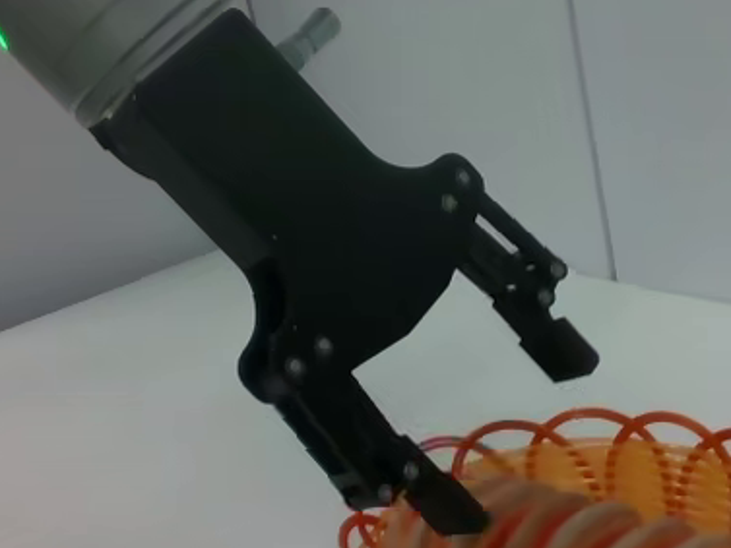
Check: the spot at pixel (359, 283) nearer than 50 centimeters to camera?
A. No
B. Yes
B. Yes
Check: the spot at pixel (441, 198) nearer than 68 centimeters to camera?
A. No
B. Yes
B. Yes
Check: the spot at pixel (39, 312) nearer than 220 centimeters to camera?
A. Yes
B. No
A. Yes
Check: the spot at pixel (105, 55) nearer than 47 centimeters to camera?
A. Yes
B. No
A. Yes
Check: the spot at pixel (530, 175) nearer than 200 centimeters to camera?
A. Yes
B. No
A. Yes
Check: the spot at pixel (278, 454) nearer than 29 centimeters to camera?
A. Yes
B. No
B. No
